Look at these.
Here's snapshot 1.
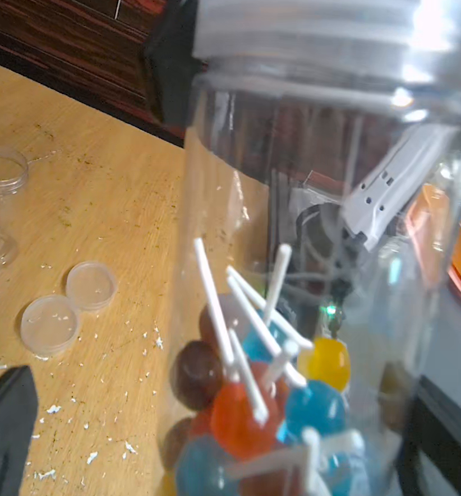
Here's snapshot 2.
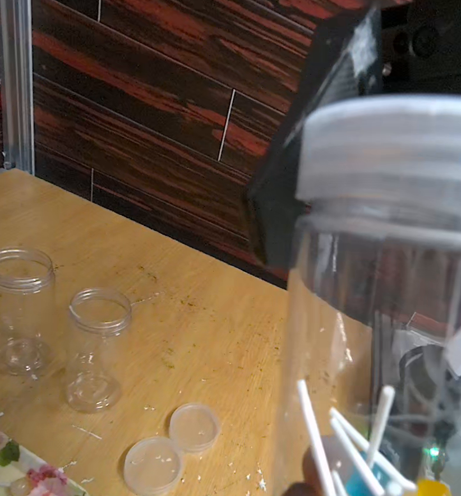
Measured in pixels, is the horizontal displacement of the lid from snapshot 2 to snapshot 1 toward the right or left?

Left.

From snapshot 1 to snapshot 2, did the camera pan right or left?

Left.

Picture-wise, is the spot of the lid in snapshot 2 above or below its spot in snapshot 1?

Below.

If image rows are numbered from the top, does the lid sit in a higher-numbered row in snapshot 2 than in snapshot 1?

Yes.

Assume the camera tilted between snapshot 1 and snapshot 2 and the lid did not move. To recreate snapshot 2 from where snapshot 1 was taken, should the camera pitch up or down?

Up.

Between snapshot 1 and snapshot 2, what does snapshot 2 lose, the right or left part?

Right.

